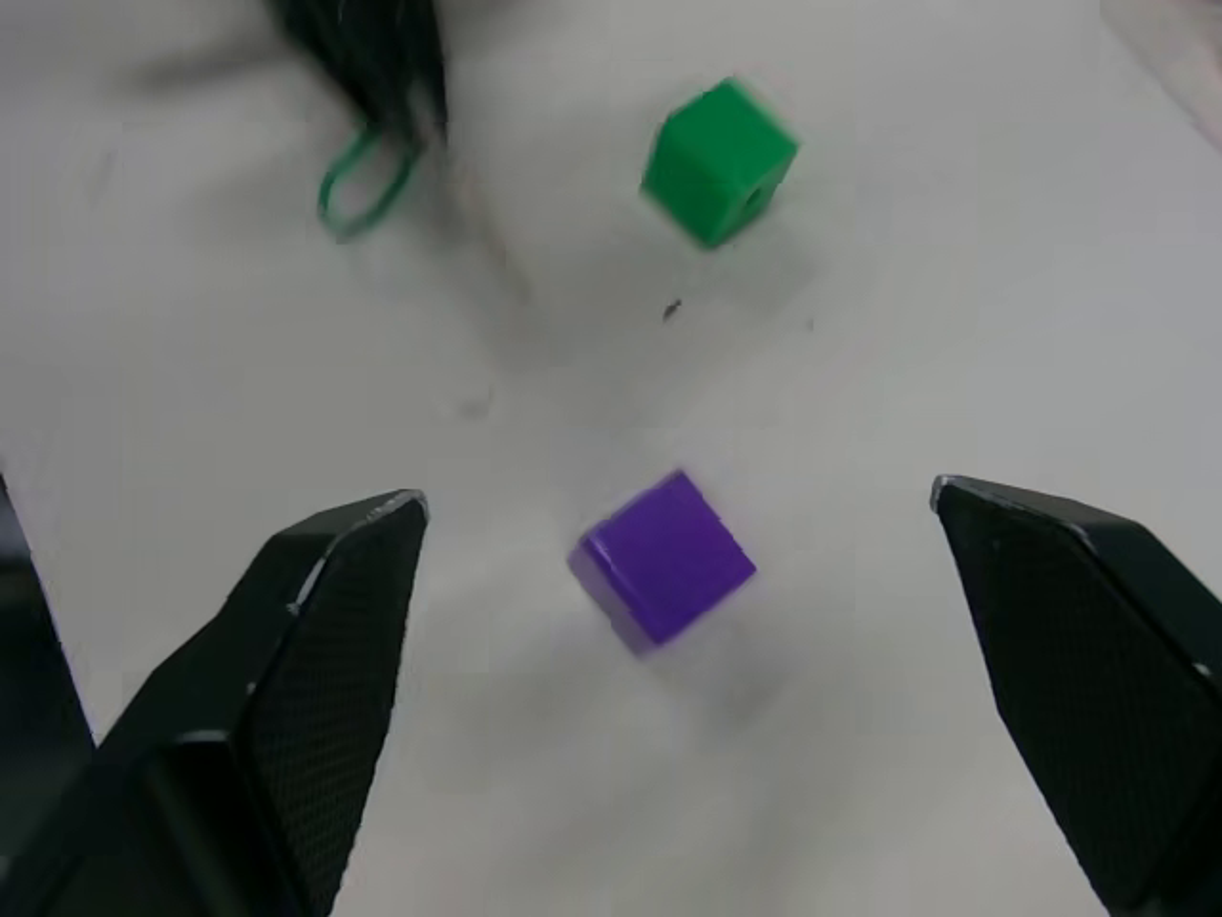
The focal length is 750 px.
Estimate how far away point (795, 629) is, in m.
0.18
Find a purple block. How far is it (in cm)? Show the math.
Pixel: (665, 556)
Endpoints: (619, 509), (699, 618)
Size in the image = √((699 - 619)² + (618 - 509)²) = 135 px
True size ≈ 2.8 cm
Distance from the camera = focal length × true size / size in the image = 750 × 2.8 / 135 = 15.6 cm
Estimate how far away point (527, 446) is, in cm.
19.0
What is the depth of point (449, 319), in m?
0.20
